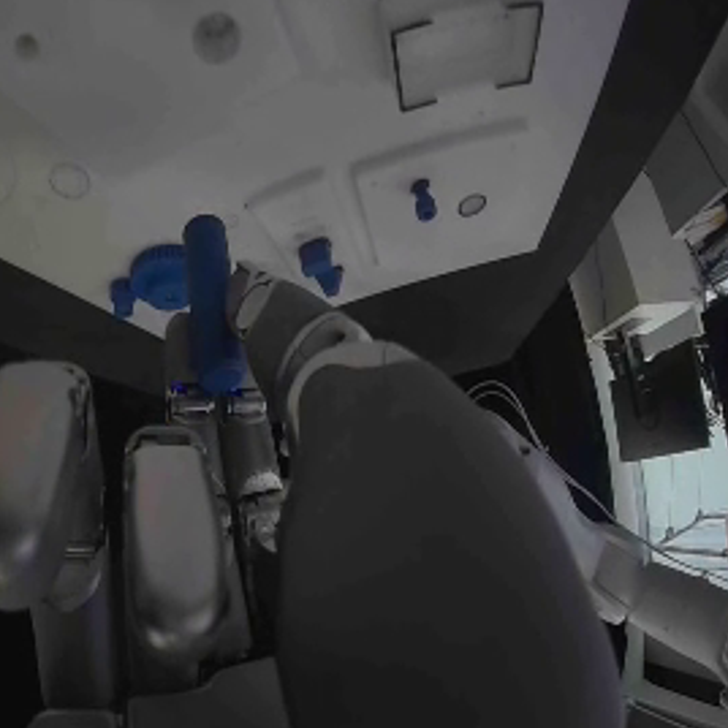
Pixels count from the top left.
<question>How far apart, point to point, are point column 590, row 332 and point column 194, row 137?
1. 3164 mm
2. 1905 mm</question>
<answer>2</answer>
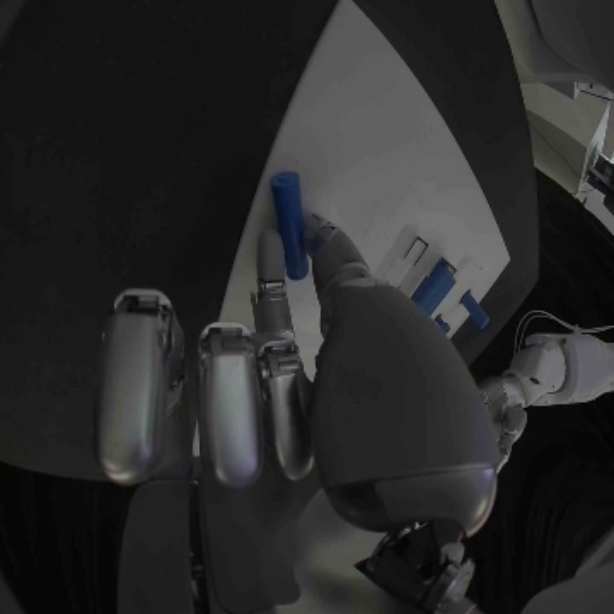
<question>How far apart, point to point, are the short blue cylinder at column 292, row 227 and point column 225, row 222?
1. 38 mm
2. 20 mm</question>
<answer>1</answer>
